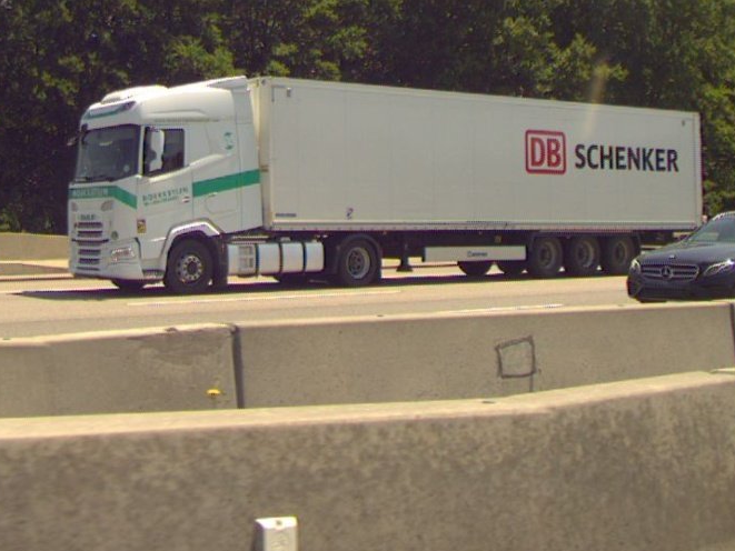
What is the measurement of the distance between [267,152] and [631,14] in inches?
2299

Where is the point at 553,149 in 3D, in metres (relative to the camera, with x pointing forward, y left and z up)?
(26.42, -4.18, 2.84)

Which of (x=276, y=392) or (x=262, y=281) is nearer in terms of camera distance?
(x=276, y=392)

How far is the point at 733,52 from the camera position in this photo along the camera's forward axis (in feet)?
263

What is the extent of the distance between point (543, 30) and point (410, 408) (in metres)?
71.0

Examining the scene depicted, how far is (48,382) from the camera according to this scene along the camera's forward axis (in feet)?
13.4

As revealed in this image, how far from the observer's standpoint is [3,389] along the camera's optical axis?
155 inches

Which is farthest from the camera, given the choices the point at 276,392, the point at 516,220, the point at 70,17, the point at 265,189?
the point at 70,17

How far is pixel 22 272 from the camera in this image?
79.4ft

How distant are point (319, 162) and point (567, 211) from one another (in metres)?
7.39

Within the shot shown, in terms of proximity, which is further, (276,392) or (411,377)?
(411,377)

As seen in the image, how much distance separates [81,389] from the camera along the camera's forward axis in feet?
13.7

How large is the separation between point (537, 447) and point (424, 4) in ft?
227

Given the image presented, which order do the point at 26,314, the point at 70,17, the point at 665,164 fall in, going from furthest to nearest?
the point at 70,17
the point at 665,164
the point at 26,314

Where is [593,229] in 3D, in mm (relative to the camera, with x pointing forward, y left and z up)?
(27481, -5193, 1110)

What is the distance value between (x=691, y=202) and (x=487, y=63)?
40.8m

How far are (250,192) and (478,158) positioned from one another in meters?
6.19

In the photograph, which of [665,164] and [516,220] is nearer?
[516,220]

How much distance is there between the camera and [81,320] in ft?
49.0

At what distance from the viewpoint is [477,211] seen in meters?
24.9

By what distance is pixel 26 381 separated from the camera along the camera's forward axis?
4.00 meters

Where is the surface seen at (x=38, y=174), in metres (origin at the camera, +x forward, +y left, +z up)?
(61.00, 18.88, 5.41)

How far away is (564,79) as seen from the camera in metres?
69.4
